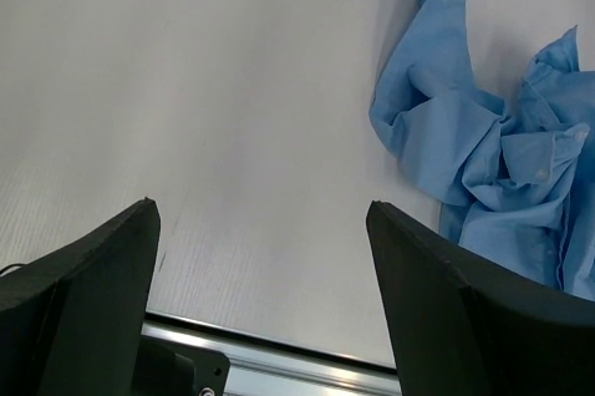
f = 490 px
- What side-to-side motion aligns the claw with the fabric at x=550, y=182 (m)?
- Right by 0.263 meters.
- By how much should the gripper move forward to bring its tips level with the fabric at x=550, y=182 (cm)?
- 19.2 centimeters.
